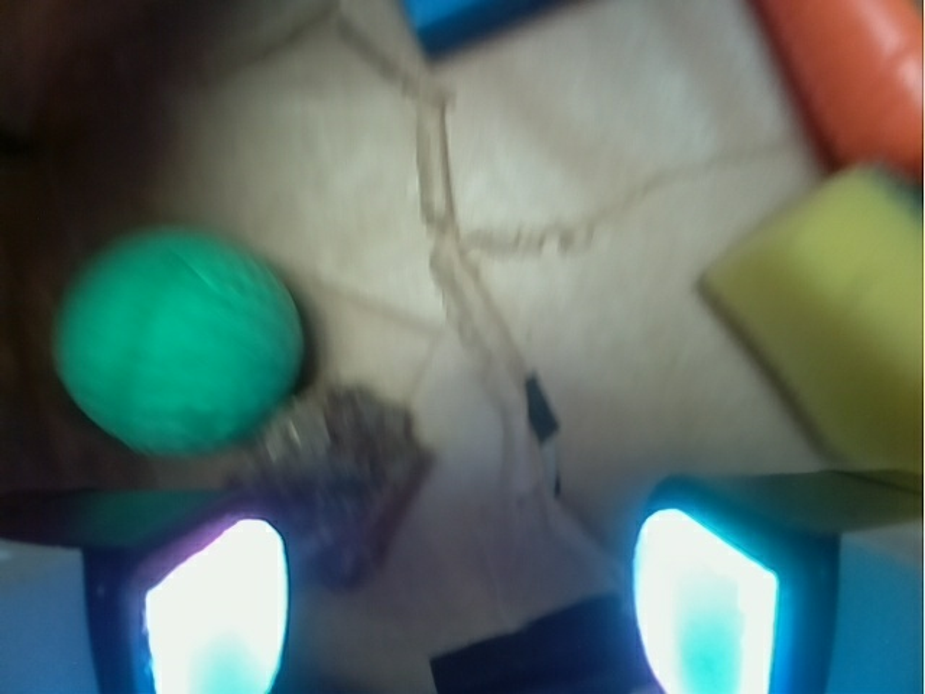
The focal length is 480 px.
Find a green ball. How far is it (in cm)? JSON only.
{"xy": [178, 339], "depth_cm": 7.2}
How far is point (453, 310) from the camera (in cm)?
10.3
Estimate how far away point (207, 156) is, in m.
0.106
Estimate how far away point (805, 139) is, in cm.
9.2
